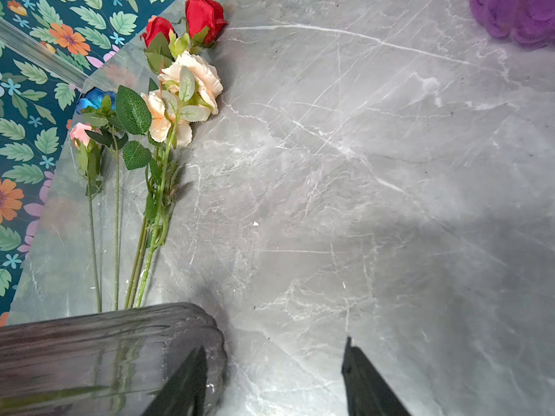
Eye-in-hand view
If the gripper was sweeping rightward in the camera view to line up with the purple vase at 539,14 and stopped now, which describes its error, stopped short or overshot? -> Stopped short.
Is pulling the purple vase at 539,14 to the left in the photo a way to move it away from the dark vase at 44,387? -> No.
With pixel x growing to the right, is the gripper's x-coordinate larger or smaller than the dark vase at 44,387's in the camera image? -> Larger.
